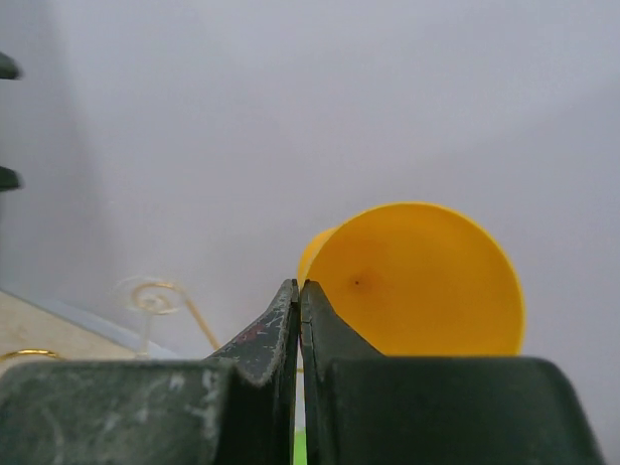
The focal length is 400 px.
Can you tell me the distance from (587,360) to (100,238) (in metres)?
0.802

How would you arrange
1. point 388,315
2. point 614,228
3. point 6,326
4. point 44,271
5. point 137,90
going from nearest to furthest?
point 388,315, point 614,228, point 137,90, point 6,326, point 44,271

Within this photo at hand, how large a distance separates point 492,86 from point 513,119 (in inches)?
1.92

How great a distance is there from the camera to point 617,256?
1.621ft

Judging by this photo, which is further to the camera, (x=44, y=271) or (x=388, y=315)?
(x=44, y=271)

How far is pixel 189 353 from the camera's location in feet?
2.384

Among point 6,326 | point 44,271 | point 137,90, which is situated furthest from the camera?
point 44,271

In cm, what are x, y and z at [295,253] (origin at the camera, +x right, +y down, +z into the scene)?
(-2.3, 3.2, 61.7)

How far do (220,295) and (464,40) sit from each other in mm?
521

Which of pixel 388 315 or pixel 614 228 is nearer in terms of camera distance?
pixel 388 315

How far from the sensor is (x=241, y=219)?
0.626 m

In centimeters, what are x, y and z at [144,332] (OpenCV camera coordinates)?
(-30.7, 18.6, 72.7)

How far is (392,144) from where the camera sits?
532 mm

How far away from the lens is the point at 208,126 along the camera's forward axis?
59.6cm

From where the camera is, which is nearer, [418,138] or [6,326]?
[418,138]

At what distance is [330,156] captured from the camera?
560mm

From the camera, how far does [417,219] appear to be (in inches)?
6.91

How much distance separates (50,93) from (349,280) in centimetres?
68.1

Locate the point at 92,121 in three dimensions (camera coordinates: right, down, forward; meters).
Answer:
(-0.358, -0.183, 0.646)

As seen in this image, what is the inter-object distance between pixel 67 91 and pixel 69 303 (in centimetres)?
40.1

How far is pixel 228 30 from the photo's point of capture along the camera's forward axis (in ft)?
1.795

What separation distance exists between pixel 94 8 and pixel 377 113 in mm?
455

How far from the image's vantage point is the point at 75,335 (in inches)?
28.19
